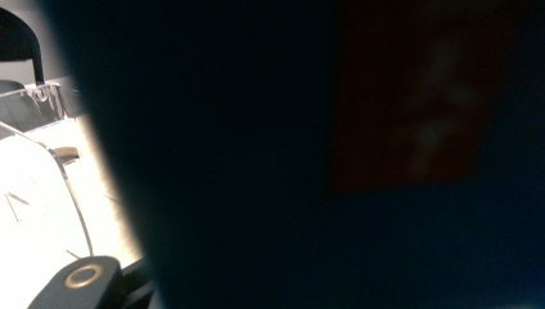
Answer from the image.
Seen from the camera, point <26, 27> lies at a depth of 759mm.
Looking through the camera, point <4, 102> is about 286mm away.
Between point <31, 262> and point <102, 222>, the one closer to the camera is point <31, 262>.
